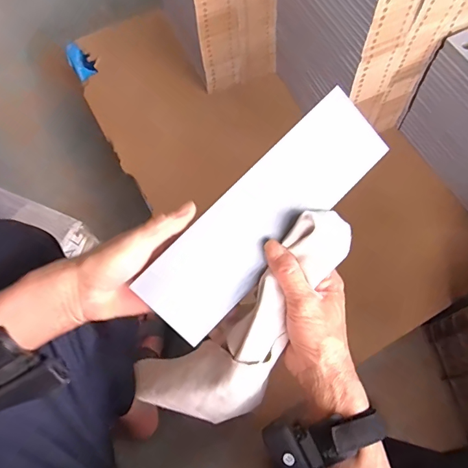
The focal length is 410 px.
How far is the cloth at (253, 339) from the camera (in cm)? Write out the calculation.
Opposite edges: (147, 404), (347, 223)
Physical span ≈ 26.1 cm
Span in pixels = √((347 - 147)² + (404 - 223)²) = 270 px
Depth = focal length · physical span / span in pixels = 410 · 26.1 / 270 = 39.6 cm
